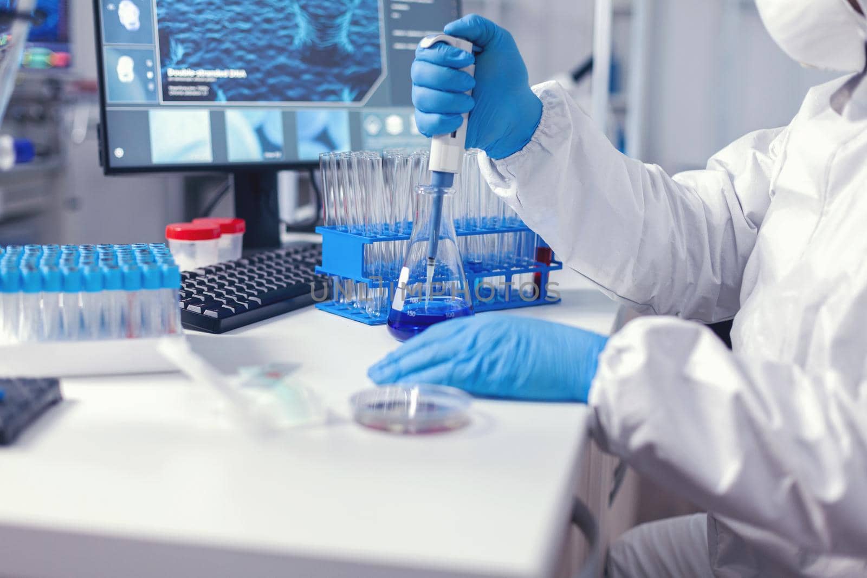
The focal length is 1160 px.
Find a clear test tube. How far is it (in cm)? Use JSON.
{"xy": [331, 205], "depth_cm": 118.8}
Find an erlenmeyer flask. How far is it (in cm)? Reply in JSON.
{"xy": [414, 277], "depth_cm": 107.5}
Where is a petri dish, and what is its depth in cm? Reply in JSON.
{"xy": [412, 408], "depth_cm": 87.1}
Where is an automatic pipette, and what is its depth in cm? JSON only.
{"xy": [445, 156], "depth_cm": 105.4}
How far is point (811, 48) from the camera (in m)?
1.108
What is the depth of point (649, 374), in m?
0.848
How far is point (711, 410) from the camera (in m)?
0.852
